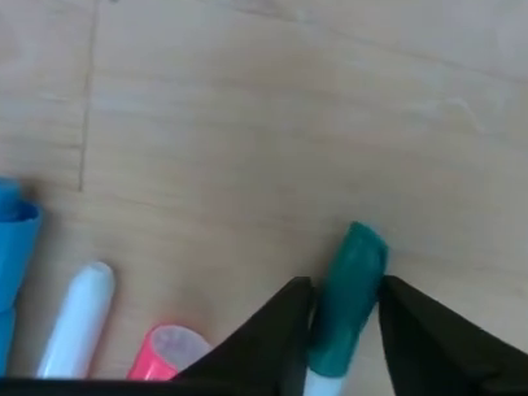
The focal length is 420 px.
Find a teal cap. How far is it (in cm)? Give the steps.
Location: (358, 264)
Opposite edges: (319, 374), (373, 231)
Apparent size = √((373 − 319)² + (374 − 231)²) = 153 px
Physical size ≈ 3.6 cm
Depth = focal length × physical size ÷ apparent size = 420 × 3.6 ÷ 153 = 9.9 cm
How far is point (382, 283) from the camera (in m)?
0.100
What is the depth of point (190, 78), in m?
0.085
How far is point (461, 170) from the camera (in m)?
0.094
